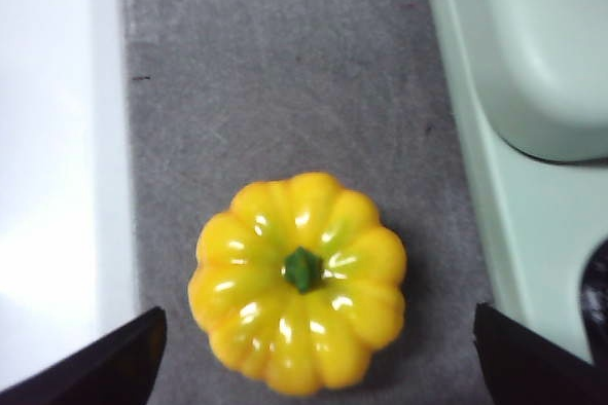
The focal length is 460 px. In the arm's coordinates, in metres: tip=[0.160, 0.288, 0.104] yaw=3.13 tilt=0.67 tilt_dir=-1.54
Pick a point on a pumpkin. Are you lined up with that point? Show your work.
Pumpkin: at (298, 283)
Where the gripper would land if lowered straight down: (325, 326)
Gap right in the picture ~ -0.009 m
Gap up in the picture ~ 0.014 m
Picture right, in the arm's axes = (cos(yaw), sin(yaw)) = (cos(3.13), sin(3.13)) = (-1.000, 0.012)
Picture up, in the arm's axes = (-sin(yaw), cos(yaw)) = (-0.012, -1.000)
Move = gap right * picture right + gap up * picture up = -0.009 * (-1.000, 0.012) + 0.014 * (-0.012, -1.000) = (0.009, -0.014) m
Goal = tip + move = (0.160, 0.288) + (0.009, -0.014) = (0.169, 0.274) m
Length of the move = sqrt(0.009**2 + (-0.014)**2) = 0.017 m
Lined up (within 0.02 m)? 0.017 < 0.02, so yes
